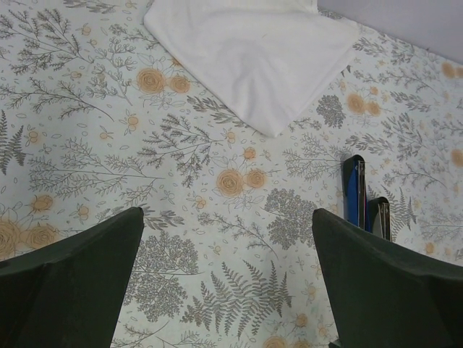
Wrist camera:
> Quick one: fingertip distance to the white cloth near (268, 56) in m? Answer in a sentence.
Right now, the white cloth is 0.373 m from the gripper tips.
